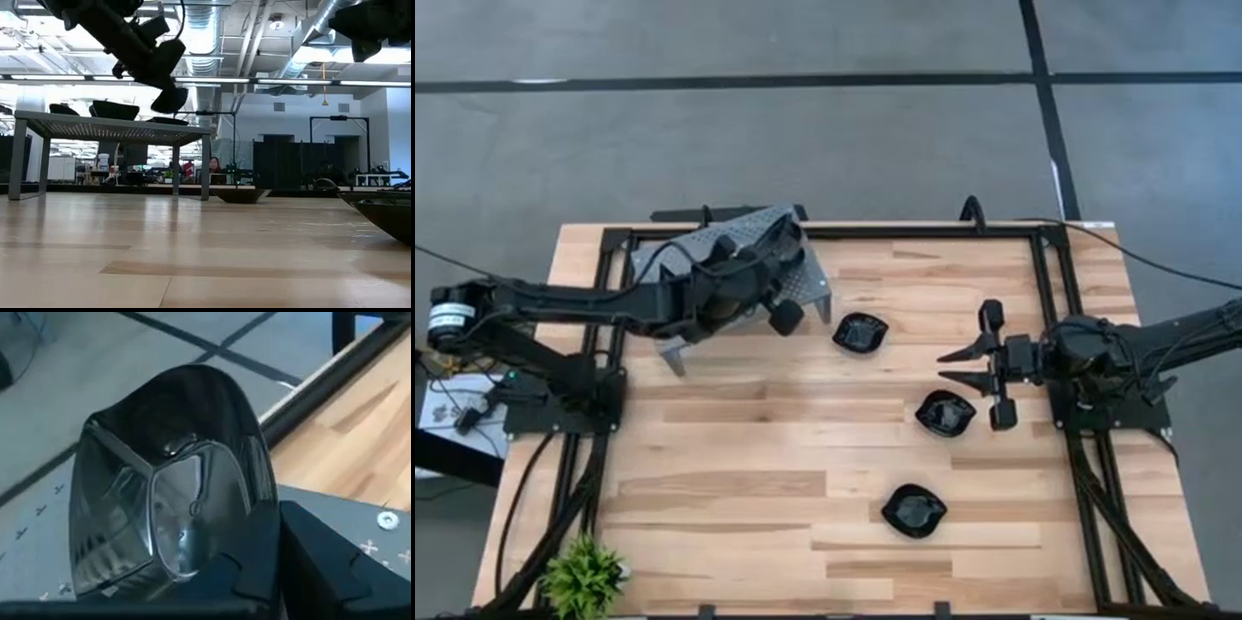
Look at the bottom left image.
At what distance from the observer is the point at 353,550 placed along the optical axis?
7.4 cm

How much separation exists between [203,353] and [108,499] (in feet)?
7.38

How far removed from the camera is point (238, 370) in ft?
6.87

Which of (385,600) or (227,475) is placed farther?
(227,475)

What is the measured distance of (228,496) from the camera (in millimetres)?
137

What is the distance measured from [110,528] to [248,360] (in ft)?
6.84

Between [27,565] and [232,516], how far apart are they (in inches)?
5.35

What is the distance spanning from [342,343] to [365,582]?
1.791 feet

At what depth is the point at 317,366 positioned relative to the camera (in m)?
1.94

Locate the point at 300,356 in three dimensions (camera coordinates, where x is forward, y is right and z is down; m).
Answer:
(2.045, 0.491, -0.567)

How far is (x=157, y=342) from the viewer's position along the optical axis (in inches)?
99.68

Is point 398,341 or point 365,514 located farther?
point 398,341

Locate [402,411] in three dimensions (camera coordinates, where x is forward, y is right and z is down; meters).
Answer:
(0.403, 0.205, -0.057)

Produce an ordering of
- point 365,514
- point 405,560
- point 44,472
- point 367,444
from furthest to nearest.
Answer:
point 44,472 → point 367,444 → point 365,514 → point 405,560

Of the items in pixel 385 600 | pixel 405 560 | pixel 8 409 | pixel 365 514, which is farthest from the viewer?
pixel 8 409

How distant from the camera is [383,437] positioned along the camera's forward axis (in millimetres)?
387

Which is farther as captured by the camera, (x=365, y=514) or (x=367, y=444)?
(x=367, y=444)

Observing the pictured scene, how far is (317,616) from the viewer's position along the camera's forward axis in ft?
0.23

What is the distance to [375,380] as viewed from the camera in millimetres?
448

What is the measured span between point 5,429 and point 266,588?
8.283 ft

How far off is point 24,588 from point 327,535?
17.8 cm

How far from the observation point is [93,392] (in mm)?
2336

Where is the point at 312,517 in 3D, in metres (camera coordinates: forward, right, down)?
(0.093, 0.025, 0.012)
